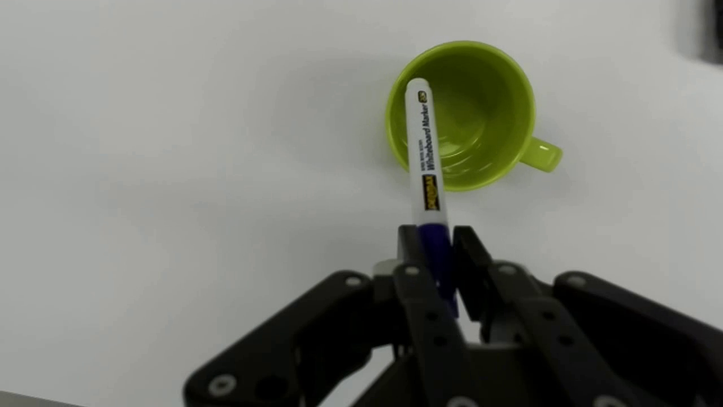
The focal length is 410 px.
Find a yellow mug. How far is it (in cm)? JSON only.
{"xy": [486, 107], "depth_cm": 29.7}
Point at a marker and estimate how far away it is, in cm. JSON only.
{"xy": [426, 152], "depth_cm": 18.8}
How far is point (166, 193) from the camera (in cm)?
35.6
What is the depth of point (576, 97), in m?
0.321
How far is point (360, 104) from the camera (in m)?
0.329
